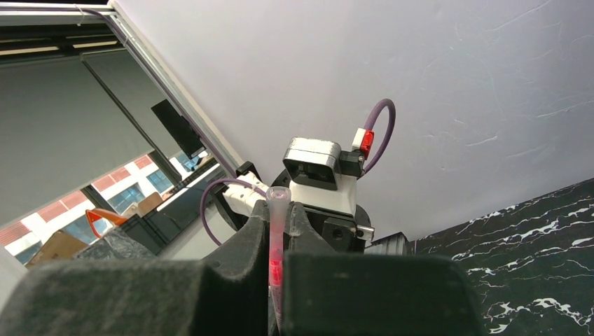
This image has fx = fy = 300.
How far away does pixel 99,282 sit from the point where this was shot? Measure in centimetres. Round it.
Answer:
3 centimetres
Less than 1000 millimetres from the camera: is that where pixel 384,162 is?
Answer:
yes
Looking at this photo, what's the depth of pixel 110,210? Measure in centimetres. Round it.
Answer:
256 centimetres
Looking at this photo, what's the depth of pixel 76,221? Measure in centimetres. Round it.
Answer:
235 centimetres
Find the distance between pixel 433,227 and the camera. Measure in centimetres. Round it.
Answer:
74 centimetres
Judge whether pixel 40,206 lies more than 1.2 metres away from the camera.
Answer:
yes
